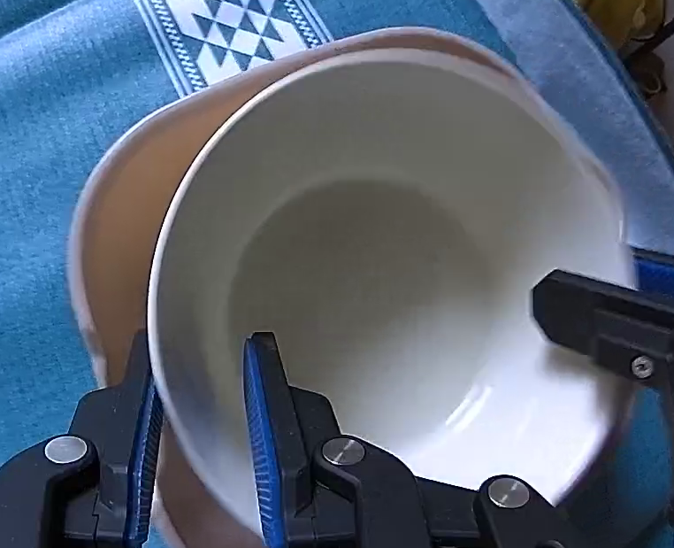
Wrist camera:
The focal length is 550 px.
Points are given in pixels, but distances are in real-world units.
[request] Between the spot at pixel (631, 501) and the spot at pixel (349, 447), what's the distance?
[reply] 19.8 cm
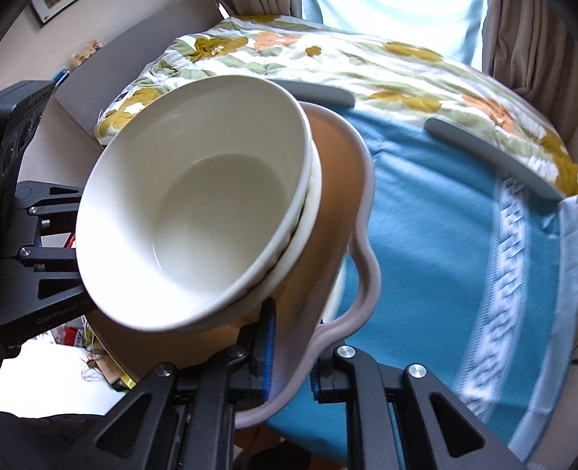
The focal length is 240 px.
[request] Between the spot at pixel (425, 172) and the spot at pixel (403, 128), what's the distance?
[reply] 7.1 cm
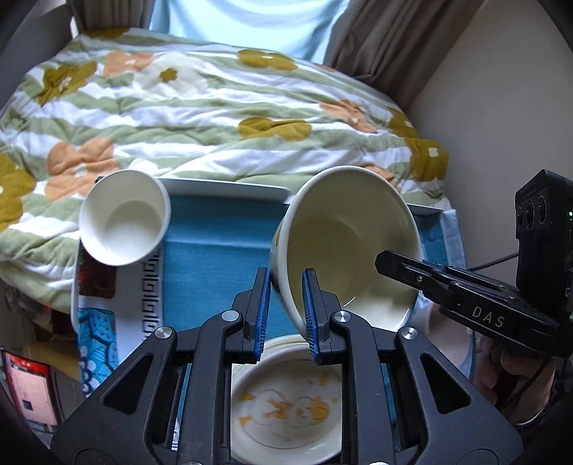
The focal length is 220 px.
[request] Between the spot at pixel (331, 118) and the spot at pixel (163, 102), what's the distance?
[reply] 56.1 cm
